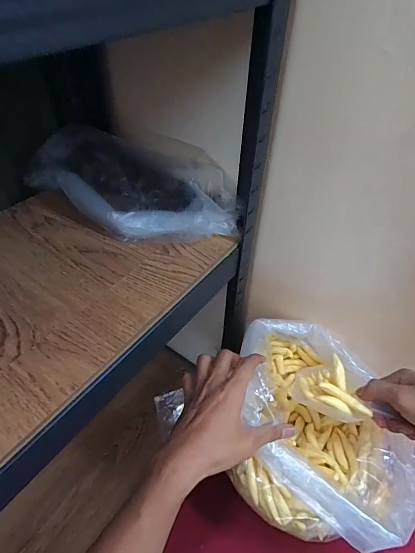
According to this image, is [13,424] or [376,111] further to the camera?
[376,111]

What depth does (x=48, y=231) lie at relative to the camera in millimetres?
461

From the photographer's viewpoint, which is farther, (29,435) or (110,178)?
(110,178)

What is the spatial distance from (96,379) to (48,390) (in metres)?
0.041

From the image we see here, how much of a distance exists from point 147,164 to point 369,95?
0.958 ft

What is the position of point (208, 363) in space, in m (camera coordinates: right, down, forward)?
(0.001, 0.102, 0.398)

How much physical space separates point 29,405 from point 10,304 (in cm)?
13.2

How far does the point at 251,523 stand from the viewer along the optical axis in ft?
1.550

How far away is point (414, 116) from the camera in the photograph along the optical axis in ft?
1.002

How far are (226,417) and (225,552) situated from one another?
25.8cm

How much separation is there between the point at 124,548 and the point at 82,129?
506 mm

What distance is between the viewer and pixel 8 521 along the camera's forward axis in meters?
0.641

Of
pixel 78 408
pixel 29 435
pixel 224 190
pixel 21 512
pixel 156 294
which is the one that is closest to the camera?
pixel 29 435

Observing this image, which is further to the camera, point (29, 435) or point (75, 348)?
point (75, 348)

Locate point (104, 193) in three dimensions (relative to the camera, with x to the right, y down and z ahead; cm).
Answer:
(-15.0, -12.1, 49.7)

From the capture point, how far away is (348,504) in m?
0.354

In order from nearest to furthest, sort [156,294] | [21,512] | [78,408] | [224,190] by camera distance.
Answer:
[78,408] → [156,294] → [224,190] → [21,512]

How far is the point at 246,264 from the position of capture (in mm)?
485

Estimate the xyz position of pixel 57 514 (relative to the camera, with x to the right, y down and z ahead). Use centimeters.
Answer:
(-28.7, 45.4, 64.9)

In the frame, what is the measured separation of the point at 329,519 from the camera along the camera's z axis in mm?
359

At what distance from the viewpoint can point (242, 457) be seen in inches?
12.97

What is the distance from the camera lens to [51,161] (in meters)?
0.478
